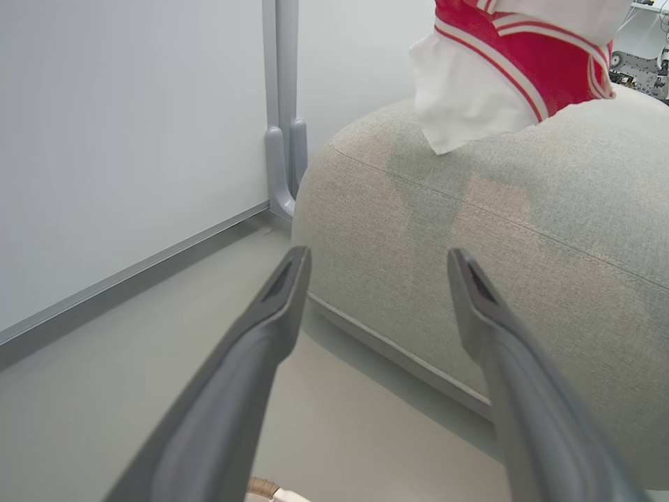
i need the depth for the seat at [585, 231]
A rough figure will do.
0.29 metres

Based on this photo, what's the distance between the seat at [585, 231] and point [8, 446]? A rough figure will do.
0.69 metres

Give the depth of the grey post at [282, 105] relative to the camera. A rough figure will do.
0.66 metres

If you measured straight from the grey post at [282, 105] to point [143, 415] with a ruler, what would you get? A rough figure will do.
0.55 metres

Would you say point [532, 353] is behind point [336, 156], depth-wise, from the camera's view?
no

